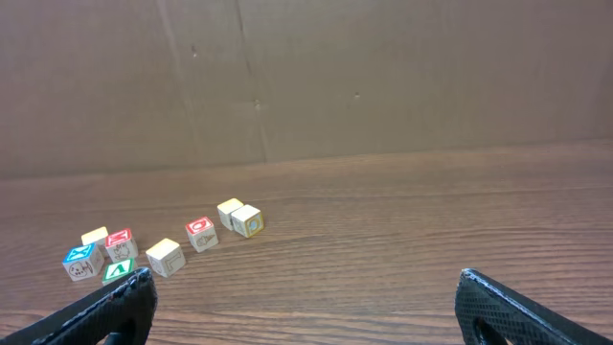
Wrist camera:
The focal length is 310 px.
How deep is the numeral cube at (x=247, y=220) relative to the fingertips, in the gripper's pointing direction? To be level with the numeral cube at (x=247, y=220), the gripper must still advance 27.5 centimeters.
Depth of the whitish block at (x=83, y=262) from the viewer? Seen from the camera, the whitish block at (x=83, y=262) lies at a depth of 37.7 centimeters.
The whitish block at (x=83, y=262), left or right of the fingertips, and how much? Measured sideways from the fingers, the position of the whitish block at (x=83, y=262) is 27.1 centimeters left.
Relative to where the hand is now, is the numeral cube at (x=247, y=220) left or right? Relative to my fingers, the numeral cube at (x=247, y=220) is on my left.
